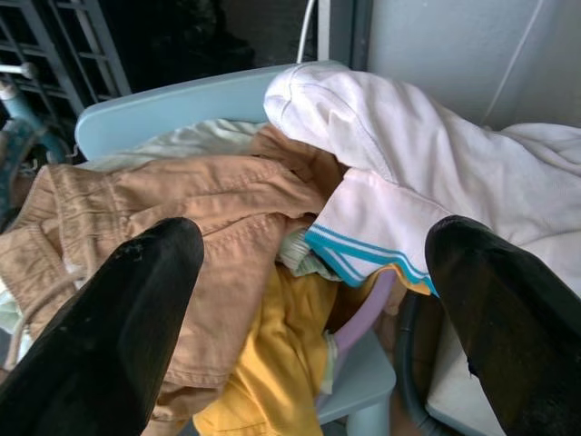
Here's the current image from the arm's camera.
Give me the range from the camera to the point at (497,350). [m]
0.072

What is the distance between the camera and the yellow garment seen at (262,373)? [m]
0.230

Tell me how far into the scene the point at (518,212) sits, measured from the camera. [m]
0.297

